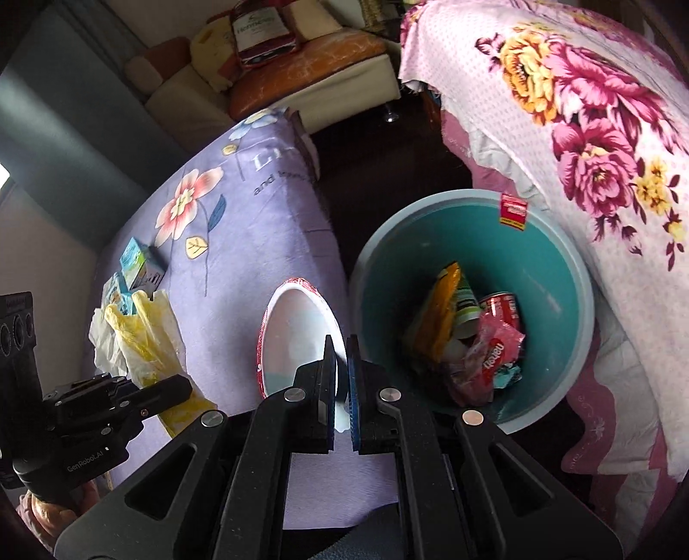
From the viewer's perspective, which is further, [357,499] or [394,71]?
[394,71]

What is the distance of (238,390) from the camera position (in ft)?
0.605

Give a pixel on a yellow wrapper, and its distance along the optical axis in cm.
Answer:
[444,310], 29.0 cm

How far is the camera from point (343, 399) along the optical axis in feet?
0.329

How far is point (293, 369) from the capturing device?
0.422 ft

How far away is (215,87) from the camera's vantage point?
2.870 feet

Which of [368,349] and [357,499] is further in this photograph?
[368,349]

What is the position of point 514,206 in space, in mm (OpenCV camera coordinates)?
(174, -71, 216)

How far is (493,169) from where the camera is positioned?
0.400 m

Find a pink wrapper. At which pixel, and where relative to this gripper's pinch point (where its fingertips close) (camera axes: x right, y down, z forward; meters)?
[491,358], offset (0.183, 0.061, 0.145)

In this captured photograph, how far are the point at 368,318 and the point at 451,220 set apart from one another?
0.140 metres

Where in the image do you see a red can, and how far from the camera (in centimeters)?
[502, 308], 30.5 centimeters

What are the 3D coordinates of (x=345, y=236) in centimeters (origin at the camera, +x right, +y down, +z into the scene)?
(1.7, -14.0, 88.6)

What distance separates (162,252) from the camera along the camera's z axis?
1.068 ft

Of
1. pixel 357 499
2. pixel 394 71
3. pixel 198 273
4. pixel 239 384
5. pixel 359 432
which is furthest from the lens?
pixel 394 71

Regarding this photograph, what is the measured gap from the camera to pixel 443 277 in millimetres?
315

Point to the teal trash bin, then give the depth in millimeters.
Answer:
(534, 259), 234 millimeters

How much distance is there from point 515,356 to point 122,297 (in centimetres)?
52.5

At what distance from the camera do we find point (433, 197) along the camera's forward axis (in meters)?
0.253

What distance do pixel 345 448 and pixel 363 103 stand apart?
1078mm

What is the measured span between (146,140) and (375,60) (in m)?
0.849

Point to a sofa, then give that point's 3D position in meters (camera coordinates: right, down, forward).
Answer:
[323, 65], at (-0.058, -0.742, 0.705)
